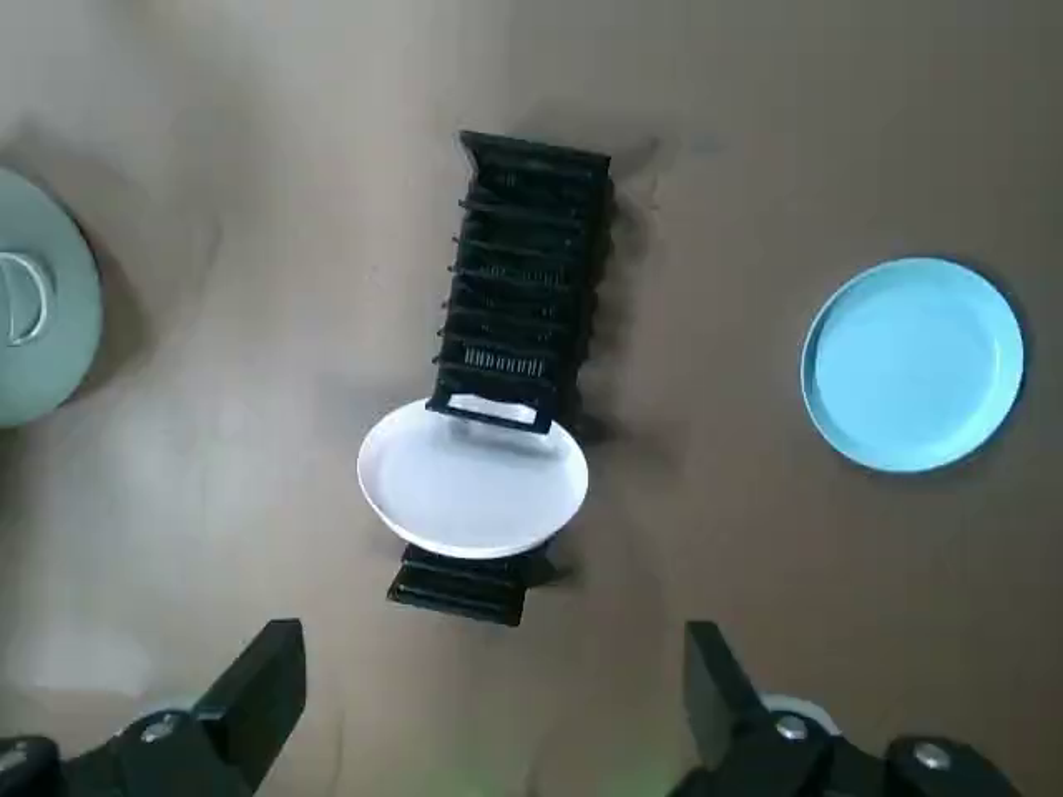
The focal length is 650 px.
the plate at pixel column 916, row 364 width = 18.7 cm.
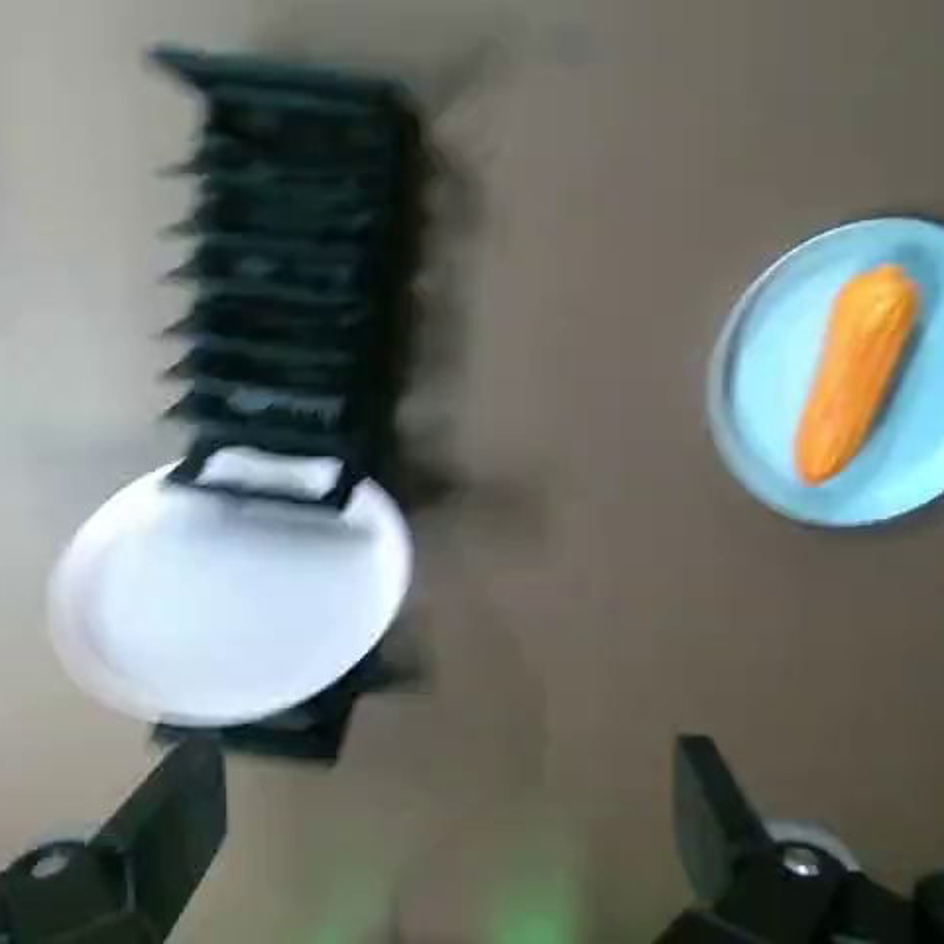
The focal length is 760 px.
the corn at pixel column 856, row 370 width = 4.5 cm.
